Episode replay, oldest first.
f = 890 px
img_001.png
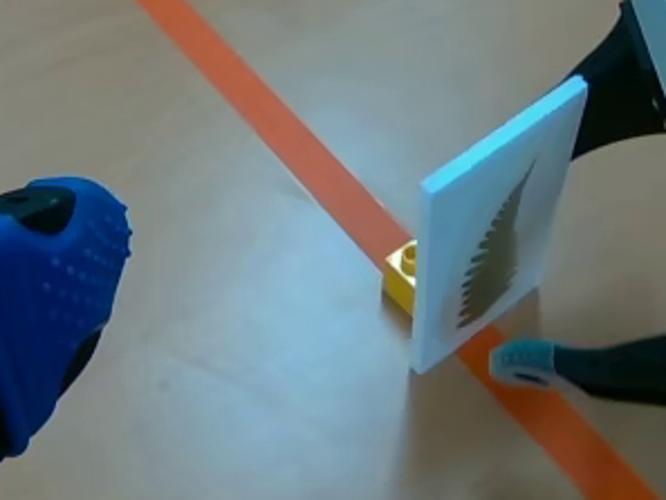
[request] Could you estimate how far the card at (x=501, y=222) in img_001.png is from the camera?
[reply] 27.4 cm.
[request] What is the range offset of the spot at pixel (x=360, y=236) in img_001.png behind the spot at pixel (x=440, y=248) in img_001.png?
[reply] 9.6 cm.
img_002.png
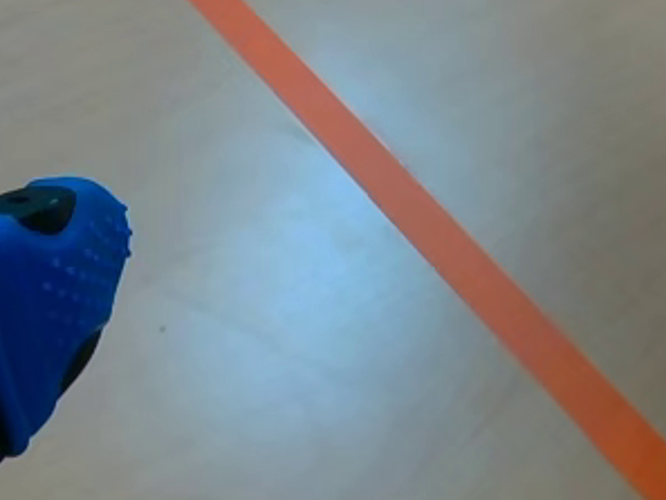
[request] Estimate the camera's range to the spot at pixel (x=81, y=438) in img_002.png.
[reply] 29.2 cm.
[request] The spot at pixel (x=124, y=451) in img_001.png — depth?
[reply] 30.2 cm.
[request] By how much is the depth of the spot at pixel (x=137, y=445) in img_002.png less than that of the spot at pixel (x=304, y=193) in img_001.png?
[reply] 7.3 cm.
